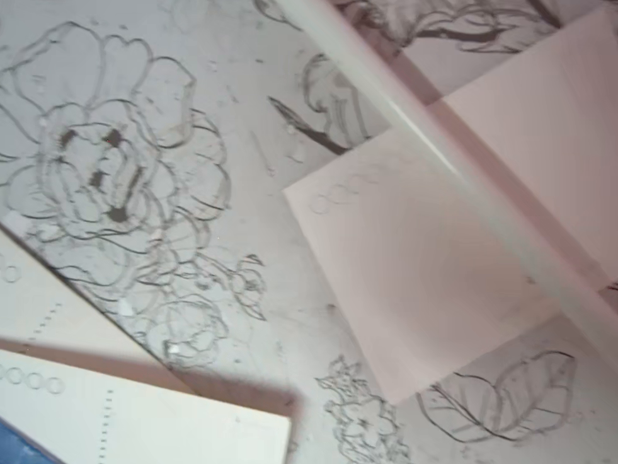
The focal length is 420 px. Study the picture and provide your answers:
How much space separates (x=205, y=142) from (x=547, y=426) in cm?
17.6

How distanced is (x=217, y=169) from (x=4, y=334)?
0.107m

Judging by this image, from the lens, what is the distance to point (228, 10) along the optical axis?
0.181 metres

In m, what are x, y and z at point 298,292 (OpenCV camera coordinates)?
(-0.004, 0.023, 0.173)

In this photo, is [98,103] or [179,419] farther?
[98,103]

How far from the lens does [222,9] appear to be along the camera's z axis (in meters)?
0.181

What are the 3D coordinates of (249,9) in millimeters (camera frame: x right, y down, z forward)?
(-23, -83, 180)

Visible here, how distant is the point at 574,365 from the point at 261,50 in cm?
17.5

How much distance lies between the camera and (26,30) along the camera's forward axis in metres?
0.185

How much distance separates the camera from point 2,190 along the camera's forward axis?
18.2 cm

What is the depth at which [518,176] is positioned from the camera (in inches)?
6.68

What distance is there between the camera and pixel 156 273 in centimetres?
17.7

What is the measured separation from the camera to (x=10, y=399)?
0.173 m

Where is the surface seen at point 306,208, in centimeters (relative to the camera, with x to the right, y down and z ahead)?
(-0.1, -0.8, 17.4)

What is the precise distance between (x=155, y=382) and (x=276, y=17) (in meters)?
0.147

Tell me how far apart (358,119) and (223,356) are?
0.347ft

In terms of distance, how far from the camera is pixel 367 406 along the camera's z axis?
16.9 cm

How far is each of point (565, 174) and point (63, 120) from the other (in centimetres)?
20.5

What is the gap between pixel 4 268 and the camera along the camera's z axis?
179 mm
